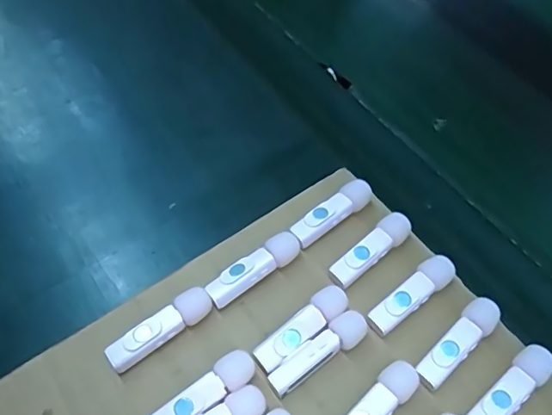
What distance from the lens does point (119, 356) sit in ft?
0.951

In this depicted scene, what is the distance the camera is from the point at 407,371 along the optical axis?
0.950 ft

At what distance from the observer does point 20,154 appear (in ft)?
1.355

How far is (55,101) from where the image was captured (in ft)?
1.433

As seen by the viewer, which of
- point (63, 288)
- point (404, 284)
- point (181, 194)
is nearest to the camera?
point (404, 284)

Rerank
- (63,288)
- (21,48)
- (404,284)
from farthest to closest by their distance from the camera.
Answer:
(21,48), (63,288), (404,284)

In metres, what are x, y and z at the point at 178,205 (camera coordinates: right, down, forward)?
(-0.073, -0.002, 0.385)

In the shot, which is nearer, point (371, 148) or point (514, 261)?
point (514, 261)

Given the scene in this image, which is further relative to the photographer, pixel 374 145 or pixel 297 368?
pixel 374 145

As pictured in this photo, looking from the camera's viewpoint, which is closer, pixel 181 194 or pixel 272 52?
pixel 181 194

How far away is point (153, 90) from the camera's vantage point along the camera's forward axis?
439 mm

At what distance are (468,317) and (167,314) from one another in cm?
17.9

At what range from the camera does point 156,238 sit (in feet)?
1.215

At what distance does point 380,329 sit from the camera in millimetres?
305

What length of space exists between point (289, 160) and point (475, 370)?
0.643 feet

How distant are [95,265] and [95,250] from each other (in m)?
0.012

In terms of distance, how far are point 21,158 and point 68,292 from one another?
132 mm

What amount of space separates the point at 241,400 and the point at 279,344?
0.037 m

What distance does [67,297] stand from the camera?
0.346 metres

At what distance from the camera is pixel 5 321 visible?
1.093ft

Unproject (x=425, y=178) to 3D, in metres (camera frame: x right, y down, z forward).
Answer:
(0.119, -0.023, 0.410)

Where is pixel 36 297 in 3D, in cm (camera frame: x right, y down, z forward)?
(-16.1, 6.0, 34.4)

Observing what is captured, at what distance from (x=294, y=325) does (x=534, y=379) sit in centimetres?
13.8
